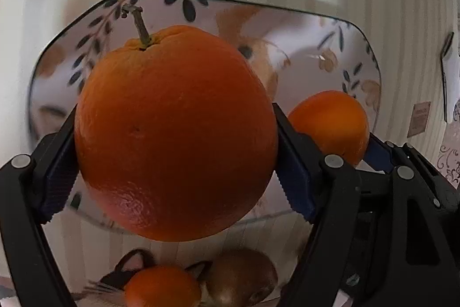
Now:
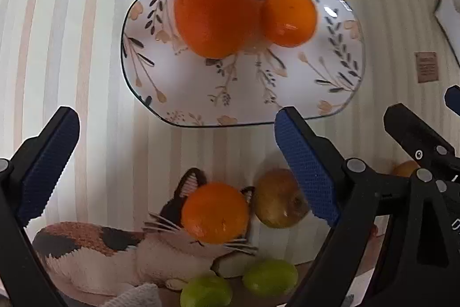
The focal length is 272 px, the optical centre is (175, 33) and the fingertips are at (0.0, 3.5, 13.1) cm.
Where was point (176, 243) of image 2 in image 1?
[120, 301]
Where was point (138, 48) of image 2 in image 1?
[61, 118]
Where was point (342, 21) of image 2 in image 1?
[362, 80]
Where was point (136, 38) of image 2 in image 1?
[55, 103]
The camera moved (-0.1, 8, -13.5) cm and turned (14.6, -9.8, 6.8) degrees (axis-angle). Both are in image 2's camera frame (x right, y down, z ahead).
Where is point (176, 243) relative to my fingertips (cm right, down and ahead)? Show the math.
In image 1: (120, 301)
Lens distortion: too large to triangulate
Depth by eye ~ 23.3 cm
Right of the camera ~ 0.2 cm
Down from the camera ~ 23.0 cm
From the fingertips = (right, down, depth) - fingertips = (0.2, 23.0, 23.3) - (0.0, 3.5, 13.1) = (0.2, 19.5, 10.2) cm
Between the fingers? no
